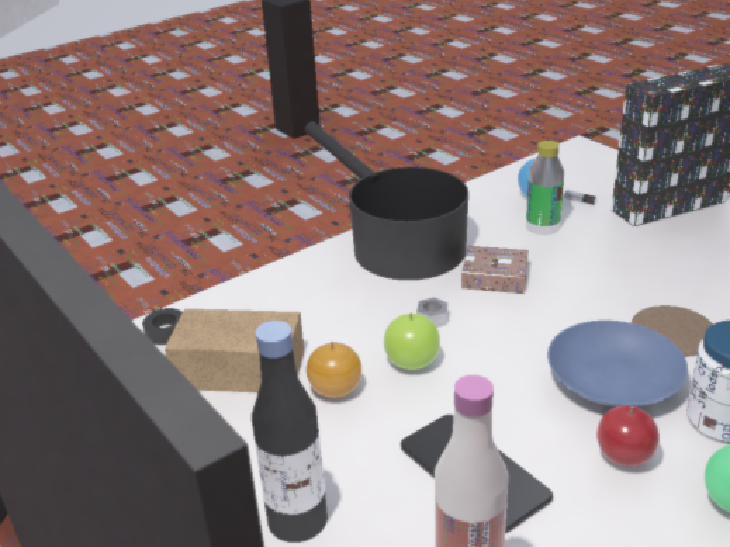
<question>How far apart are the bottle at column 287, row 442 and the box at column 678, row 142 in real space, point to point?</question>
<answer>793 mm</answer>
<question>How far apart are point column 570, row 363 and point column 259, row 418 in real space, point to point?</question>
<answer>430 mm</answer>
<question>How far apart are point column 17, row 339 and point column 649, row 194 in real space, point to point?</question>
<answer>1013 mm</answer>
